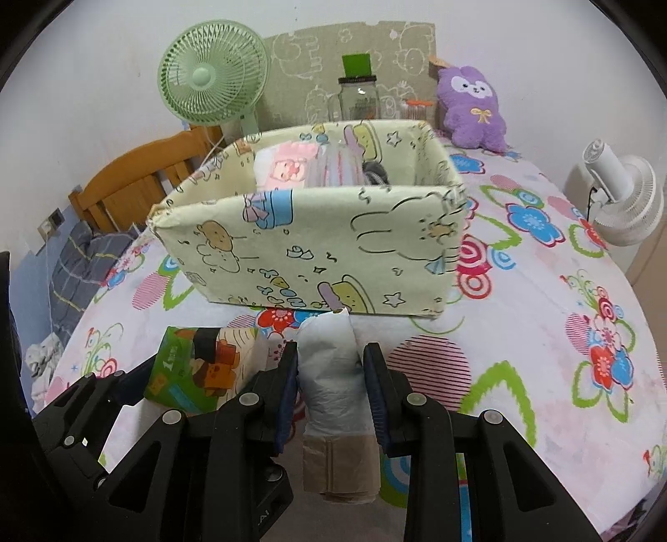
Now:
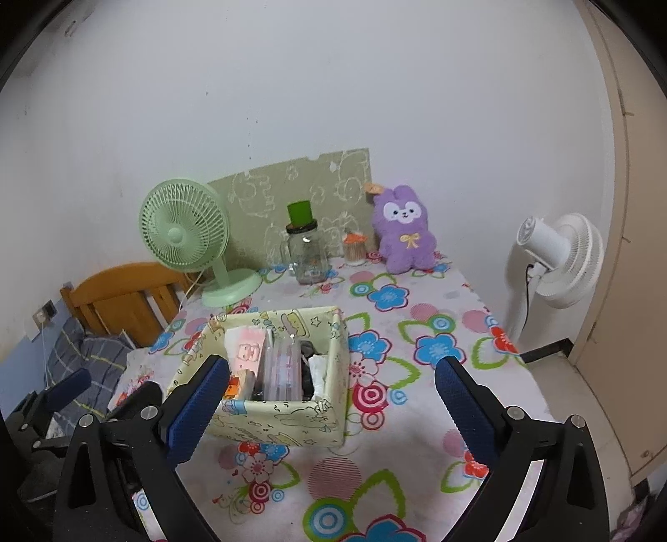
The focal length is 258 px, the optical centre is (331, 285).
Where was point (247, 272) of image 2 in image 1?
hidden
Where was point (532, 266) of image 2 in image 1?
[595, 190]
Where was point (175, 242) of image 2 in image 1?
[200, 85]
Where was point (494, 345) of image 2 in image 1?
[587, 235]
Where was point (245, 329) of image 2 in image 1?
[287, 145]
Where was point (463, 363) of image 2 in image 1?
[562, 242]
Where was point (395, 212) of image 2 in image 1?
[465, 85]
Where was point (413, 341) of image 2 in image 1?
[503, 205]
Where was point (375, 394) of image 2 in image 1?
[472, 252]
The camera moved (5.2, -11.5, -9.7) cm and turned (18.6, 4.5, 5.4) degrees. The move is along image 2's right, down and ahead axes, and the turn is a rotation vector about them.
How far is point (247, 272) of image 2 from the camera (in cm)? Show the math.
Same point in image 1: hidden, so can't triangulate
Depth by eye ≈ 67.7 cm
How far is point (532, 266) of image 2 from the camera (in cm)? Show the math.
Same point in image 1: (595, 190)
Lens distortion: too large to triangulate
Depth by eye ≈ 56.1 cm
